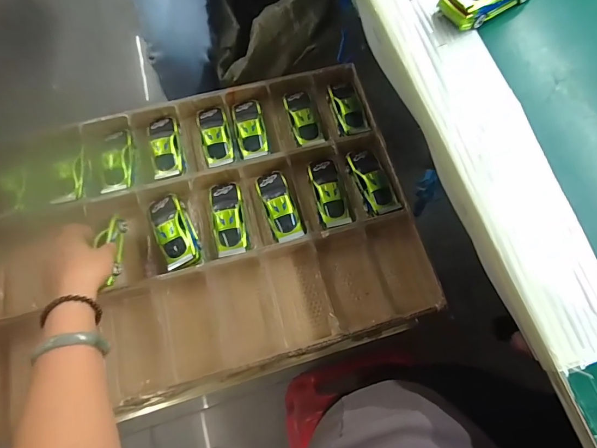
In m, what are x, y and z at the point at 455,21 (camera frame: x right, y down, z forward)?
(0.183, -0.236, 0.404)

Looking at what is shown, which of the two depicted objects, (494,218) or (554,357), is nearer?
(554,357)

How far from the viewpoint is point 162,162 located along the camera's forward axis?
62.6 centimetres

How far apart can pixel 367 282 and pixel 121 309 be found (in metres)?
0.378

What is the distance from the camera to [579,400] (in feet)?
0.906

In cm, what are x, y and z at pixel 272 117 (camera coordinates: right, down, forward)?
(-4.7, -19.3, 66.2)

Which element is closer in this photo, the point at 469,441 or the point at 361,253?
the point at 469,441

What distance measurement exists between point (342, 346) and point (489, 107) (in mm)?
379

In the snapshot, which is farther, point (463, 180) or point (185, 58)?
point (185, 58)

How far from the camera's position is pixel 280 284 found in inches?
22.43

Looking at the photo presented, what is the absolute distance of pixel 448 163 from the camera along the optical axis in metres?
0.369

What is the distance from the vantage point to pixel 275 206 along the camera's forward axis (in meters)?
0.574

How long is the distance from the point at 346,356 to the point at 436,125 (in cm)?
68.7

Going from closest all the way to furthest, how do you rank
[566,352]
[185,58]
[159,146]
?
[566,352]
[159,146]
[185,58]

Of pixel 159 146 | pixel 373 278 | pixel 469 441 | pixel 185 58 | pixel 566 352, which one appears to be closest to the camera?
pixel 566 352

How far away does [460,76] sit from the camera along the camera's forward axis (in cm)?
38.1

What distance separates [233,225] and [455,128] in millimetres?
351

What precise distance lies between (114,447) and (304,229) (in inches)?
13.46

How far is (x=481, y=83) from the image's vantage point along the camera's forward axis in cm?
37.7

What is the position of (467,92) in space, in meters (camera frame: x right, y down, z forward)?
(0.183, -0.142, 0.374)

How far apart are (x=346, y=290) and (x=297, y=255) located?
0.095m

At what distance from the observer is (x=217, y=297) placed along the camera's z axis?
561 millimetres

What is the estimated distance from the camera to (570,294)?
0.985 ft
